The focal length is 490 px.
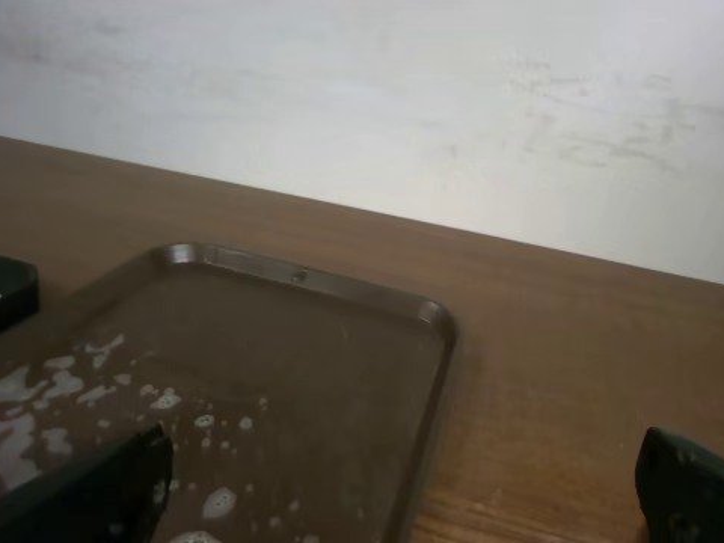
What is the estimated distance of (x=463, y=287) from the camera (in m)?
0.496

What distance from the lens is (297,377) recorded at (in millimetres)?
356

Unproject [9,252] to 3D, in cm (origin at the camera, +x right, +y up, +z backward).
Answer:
(-32.6, 1.8, -47.8)

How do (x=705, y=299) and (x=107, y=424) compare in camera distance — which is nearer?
(x=107, y=424)

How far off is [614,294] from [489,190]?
192 mm

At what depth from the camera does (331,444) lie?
1.002 feet

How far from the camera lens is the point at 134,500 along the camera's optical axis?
8.7 cm

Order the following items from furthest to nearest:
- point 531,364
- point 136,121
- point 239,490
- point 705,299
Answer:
point 136,121 > point 705,299 > point 531,364 > point 239,490

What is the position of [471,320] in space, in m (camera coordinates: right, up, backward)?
(0.102, -0.045, -0.446)

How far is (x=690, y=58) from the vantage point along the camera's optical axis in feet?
1.574

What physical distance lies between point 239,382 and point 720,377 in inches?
15.78

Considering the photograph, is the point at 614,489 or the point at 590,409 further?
the point at 590,409

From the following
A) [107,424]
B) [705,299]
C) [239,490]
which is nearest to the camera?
[239,490]

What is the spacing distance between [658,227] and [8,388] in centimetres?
64.0

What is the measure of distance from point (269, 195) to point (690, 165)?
51.5cm

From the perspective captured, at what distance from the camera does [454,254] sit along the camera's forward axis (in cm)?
56.1

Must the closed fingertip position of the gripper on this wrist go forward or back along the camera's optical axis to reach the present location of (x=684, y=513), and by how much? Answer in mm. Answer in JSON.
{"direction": "back", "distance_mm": 19}

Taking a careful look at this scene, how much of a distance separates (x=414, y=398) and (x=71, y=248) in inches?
14.58

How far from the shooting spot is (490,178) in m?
0.592

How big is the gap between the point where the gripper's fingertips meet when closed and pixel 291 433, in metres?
0.232

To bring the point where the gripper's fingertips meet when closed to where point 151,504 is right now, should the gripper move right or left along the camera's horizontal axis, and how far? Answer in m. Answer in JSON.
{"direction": "left", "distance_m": 0.046}

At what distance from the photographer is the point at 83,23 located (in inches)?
25.50

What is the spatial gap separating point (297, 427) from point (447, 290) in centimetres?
23.1

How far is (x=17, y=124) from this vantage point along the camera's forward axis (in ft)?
2.450

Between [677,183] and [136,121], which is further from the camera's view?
[136,121]

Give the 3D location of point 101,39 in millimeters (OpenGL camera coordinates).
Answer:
(-333, 298, -651)

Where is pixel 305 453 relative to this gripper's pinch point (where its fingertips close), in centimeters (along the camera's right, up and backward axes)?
(-4.1, -7.5, -20.3)
